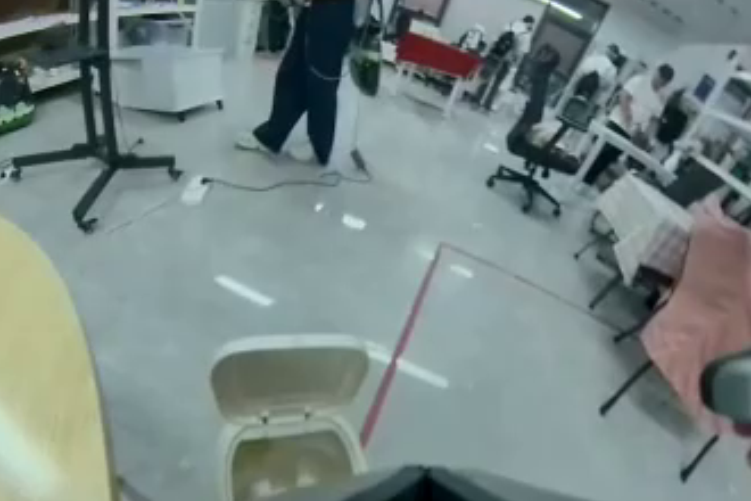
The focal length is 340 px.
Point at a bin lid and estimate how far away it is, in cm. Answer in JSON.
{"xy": [260, 376], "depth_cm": 36.0}
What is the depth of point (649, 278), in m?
1.591
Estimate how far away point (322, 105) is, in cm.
164.7
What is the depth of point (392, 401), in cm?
102.8
